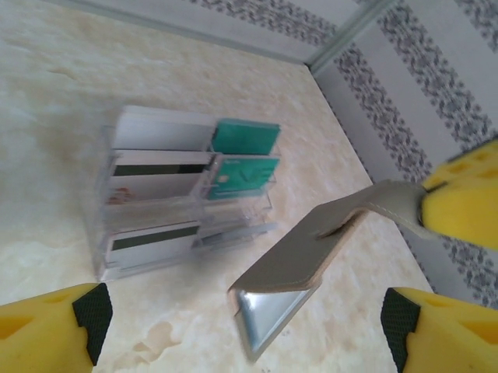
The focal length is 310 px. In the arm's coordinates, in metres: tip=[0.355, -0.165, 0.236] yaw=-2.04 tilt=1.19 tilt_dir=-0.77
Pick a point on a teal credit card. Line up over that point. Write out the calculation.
Teal credit card: pixel (237, 136)
Spot straight below the gripper: (73, 365)
Gap right in the picture ≈ 0.068 m
Gap up in the picture ≈ 0.202 m
Picture right, in the arm's axes = (cos(yaw), sin(yaw)) = (cos(-2.04), sin(-2.04)) = (-0.452, -0.892)
Picture up, in the arm's axes = (-sin(yaw), cos(yaw)) = (0.892, -0.452)
Move = gap right × picture right + gap up × picture up = 0.068 × (-0.452, -0.892) + 0.202 × (0.892, -0.452) = (0.149, -0.152) m
Goal = tip + move = (0.355, -0.165) + (0.149, -0.152) = (0.504, -0.317) m
Length of the move = √(0.149² + (-0.152)²) = 0.213 m
Already lined up (within 0.02 m)? 0.213 ≥ 0.02, so no
